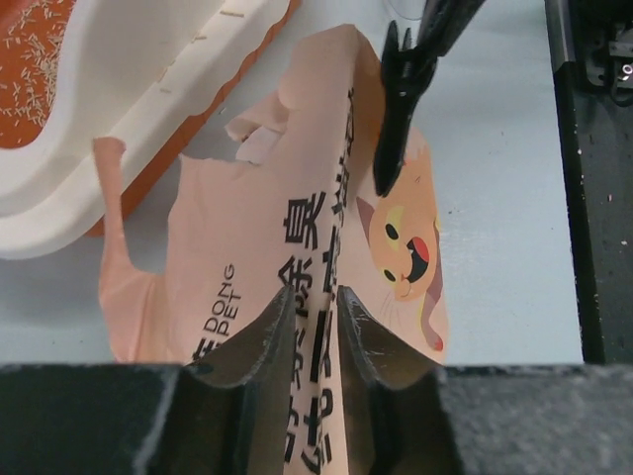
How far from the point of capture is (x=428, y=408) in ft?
0.110

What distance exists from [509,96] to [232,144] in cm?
27.0

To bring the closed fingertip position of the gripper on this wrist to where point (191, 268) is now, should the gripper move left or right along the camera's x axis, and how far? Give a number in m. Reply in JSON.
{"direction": "left", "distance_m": 0.061}

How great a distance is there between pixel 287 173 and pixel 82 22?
0.128 meters

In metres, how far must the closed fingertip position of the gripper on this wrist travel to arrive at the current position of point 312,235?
0.020

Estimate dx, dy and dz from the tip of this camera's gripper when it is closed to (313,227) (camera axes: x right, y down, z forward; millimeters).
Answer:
(-1, -23, 2)

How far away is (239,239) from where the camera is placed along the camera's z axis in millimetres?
175

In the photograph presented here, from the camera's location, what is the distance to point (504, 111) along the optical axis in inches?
14.49

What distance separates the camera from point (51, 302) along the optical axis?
0.305 metres

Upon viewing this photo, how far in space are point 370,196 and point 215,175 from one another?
7.9cm

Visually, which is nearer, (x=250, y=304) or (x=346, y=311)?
(x=346, y=311)

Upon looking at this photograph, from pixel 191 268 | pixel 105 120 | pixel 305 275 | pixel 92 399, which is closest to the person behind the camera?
pixel 92 399

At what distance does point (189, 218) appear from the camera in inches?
7.70

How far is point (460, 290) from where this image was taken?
1.061 feet

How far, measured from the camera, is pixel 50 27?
14.15 inches

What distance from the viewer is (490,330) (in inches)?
12.47

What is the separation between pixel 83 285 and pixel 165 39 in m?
0.203

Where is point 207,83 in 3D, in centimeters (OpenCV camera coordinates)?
(-7.1, -9.9, 24.3)

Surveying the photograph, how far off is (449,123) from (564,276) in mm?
170

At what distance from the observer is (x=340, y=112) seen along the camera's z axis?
15.6 cm

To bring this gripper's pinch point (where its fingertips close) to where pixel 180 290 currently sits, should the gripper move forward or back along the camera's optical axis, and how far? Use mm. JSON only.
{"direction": "forward", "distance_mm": 40}

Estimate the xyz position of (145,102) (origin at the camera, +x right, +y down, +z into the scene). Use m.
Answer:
(-0.104, -0.082, 0.228)

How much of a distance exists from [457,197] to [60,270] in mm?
341

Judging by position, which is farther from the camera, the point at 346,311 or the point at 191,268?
the point at 191,268

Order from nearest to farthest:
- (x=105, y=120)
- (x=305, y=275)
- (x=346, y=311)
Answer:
1. (x=346, y=311)
2. (x=305, y=275)
3. (x=105, y=120)

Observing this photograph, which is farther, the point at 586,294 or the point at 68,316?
the point at 586,294

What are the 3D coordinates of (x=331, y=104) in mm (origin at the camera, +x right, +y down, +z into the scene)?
(5, -56, 159)
